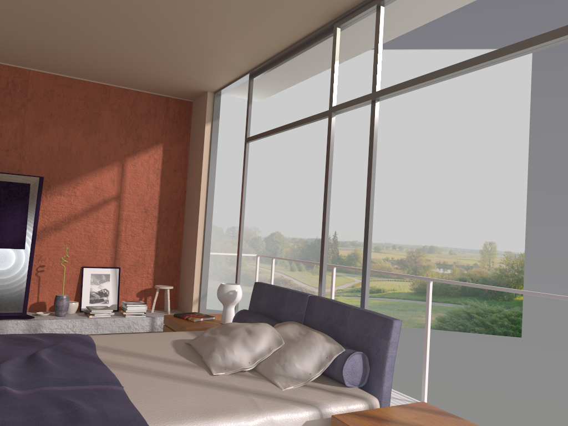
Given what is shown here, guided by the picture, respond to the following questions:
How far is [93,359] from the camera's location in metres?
2.80

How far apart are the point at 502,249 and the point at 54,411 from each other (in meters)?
22.3

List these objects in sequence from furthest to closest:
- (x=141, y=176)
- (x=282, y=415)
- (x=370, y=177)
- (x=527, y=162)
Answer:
(x=527, y=162) → (x=141, y=176) → (x=370, y=177) → (x=282, y=415)

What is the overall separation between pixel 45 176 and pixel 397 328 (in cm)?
492

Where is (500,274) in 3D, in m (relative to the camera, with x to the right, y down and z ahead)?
(9.44, 2.70, 21.49)

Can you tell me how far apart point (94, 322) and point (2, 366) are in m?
3.43

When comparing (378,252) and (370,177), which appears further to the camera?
(378,252)

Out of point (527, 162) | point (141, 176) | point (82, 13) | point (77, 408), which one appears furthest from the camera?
point (527, 162)

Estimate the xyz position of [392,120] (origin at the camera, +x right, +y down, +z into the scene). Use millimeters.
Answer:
(5027, -4260, 22688)

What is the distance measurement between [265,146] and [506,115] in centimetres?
1097

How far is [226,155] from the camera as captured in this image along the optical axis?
23981 millimetres

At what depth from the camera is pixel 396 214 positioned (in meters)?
22.4

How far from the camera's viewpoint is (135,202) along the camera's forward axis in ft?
21.2

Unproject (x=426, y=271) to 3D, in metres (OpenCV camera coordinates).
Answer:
(6.37, 2.62, 22.03)

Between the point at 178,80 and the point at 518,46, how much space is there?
14.1 feet

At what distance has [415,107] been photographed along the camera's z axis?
2254 centimetres

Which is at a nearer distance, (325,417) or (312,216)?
(325,417)

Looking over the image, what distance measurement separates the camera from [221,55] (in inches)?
199

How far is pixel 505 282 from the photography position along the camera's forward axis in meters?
21.4

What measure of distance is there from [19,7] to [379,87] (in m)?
3.14

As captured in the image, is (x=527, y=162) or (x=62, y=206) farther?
(x=527, y=162)

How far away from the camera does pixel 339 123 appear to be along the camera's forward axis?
910 inches

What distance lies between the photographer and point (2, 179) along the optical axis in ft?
17.6
